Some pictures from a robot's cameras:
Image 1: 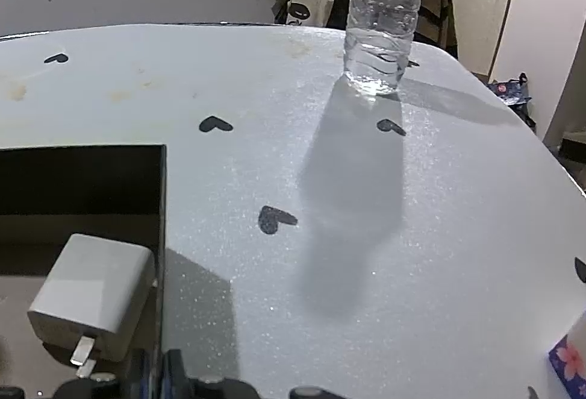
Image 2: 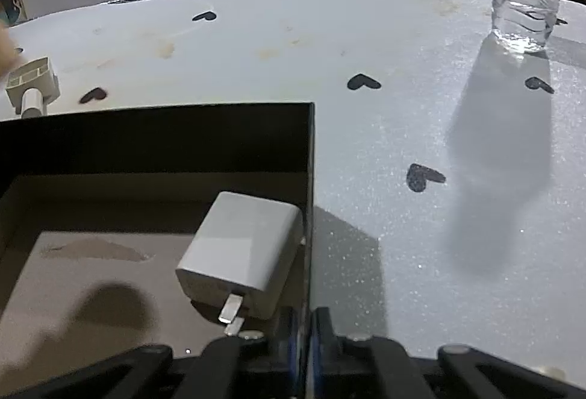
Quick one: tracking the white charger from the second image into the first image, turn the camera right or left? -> Left
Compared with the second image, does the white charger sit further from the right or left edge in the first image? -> Right
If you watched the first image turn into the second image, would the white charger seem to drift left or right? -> Right
